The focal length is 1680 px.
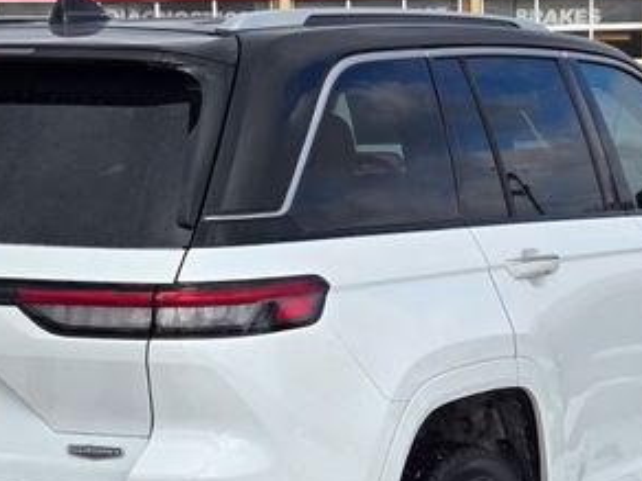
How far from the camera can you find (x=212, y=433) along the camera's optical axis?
3.27m

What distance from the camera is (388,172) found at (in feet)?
12.8

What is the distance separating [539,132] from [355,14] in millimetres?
680

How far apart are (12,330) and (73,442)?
10.0 inches

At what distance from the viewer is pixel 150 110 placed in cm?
353

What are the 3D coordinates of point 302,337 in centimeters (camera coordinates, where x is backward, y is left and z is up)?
(-336, 4, -19)

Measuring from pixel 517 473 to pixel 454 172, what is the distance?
2.49 ft

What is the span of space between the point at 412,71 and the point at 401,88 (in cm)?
9

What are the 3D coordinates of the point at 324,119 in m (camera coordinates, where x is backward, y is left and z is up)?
(-3.73, -0.01, 0.27)

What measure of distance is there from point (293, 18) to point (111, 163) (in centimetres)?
72

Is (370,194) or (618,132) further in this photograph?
(618,132)

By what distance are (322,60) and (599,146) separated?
128cm

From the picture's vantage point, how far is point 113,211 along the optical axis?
340 cm

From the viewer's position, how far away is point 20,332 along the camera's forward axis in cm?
331

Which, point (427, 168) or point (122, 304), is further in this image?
point (427, 168)

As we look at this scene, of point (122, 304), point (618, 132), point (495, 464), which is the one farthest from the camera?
point (618, 132)

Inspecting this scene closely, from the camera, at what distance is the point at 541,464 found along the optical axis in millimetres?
4177

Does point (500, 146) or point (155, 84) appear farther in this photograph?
point (500, 146)

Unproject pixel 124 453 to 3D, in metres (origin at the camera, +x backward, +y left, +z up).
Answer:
(-3.28, 0.39, -0.42)

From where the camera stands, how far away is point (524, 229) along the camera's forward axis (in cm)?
423

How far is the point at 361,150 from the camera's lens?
12.6 ft

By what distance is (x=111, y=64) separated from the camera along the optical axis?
11.7 ft

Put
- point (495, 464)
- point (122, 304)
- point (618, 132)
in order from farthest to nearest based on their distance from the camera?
1. point (618, 132)
2. point (495, 464)
3. point (122, 304)
